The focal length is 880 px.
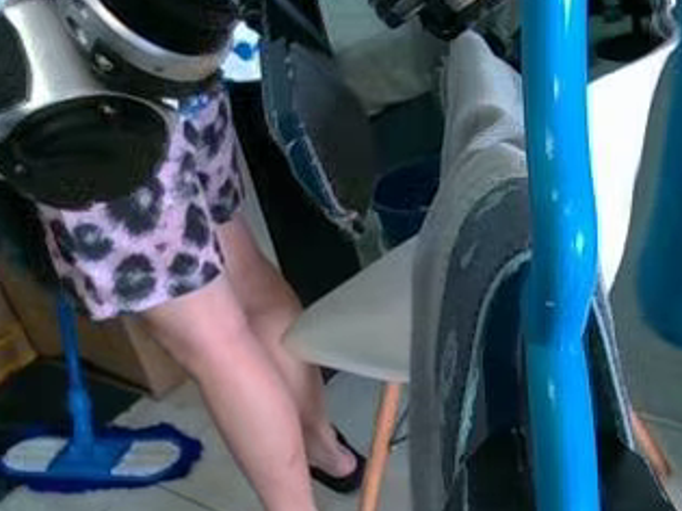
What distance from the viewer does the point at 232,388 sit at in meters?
1.198

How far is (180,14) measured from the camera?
0.330 metres

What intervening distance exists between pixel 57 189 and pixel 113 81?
56mm

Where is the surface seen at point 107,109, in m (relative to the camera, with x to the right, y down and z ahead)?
(-0.088, -0.055, 0.356)

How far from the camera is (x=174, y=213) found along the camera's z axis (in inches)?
44.41

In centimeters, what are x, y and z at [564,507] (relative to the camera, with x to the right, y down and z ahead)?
(1.8, 2.1, 6.9)

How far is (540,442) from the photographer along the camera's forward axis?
0.072m

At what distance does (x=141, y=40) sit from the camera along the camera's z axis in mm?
339

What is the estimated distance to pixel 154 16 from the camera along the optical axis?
33.2 centimetres

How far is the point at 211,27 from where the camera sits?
336 mm

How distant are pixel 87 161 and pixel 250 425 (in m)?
0.885

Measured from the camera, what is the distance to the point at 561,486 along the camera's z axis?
0.228ft

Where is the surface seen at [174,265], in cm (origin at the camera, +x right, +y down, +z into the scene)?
(-20.5, 1.4, 113.7)

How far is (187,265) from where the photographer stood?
1143mm
